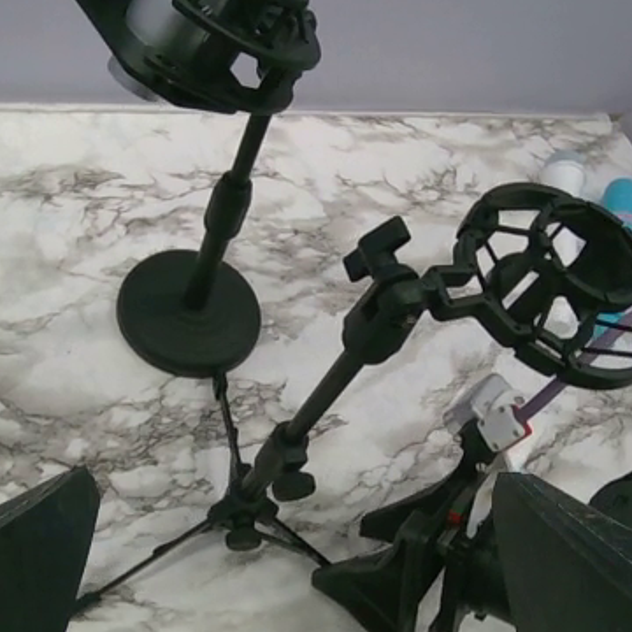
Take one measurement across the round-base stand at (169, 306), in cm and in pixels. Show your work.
True size ≈ 10.8 cm
Edges: (121, 287), (255, 342)
Size in the image = sqrt((255 - 121)^2 + (342 - 287)^2) = 145 px
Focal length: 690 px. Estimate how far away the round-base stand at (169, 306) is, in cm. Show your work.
Distance from the camera = focal length * true size / size in the image = 690 * 10.8 / 145 = 51.4 cm
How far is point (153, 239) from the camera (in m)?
0.556
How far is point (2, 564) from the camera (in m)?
0.105
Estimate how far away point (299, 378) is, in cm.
54.8
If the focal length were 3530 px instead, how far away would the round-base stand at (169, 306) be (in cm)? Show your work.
Distance from the camera = focal length * true size / size in the image = 3530 * 10.8 / 145 = 262.9 cm
